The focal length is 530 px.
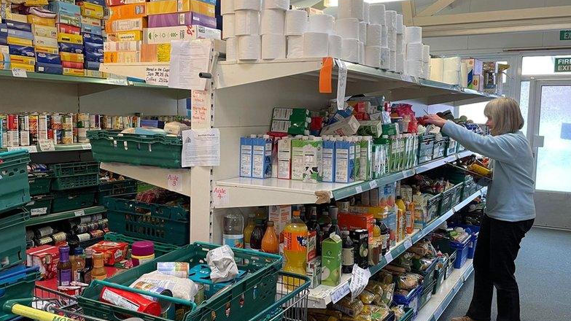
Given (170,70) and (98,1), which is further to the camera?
(98,1)

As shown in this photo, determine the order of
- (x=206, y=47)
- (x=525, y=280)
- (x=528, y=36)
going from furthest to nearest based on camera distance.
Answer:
(x=528, y=36) > (x=525, y=280) > (x=206, y=47)

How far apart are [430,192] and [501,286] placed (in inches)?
35.1

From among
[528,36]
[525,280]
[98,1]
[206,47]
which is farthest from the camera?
[528,36]

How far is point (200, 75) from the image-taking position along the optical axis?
2.48m

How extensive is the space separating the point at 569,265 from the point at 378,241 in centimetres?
467

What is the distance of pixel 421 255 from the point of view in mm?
4376

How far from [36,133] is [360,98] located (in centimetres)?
258

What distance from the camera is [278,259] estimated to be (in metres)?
2.10

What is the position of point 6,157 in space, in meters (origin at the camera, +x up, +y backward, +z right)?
(0.01, -1.81, -0.97)

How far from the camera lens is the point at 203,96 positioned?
253cm

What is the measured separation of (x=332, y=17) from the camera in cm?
251

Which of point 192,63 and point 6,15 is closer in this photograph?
point 192,63

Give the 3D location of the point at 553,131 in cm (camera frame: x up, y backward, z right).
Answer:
(47, -886, 436)

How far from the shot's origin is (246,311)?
6.29 feet

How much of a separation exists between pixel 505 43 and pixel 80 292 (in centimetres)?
819

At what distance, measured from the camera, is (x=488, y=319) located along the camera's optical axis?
14.8 ft

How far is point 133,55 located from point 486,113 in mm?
2832

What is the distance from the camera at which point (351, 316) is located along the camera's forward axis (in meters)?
3.09

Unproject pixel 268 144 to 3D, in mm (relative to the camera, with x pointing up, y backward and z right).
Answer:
(84, -2712, -87)

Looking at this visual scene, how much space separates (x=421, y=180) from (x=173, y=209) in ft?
8.45

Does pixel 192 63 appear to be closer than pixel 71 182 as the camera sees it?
Yes

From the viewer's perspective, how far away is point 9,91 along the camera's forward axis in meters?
4.54
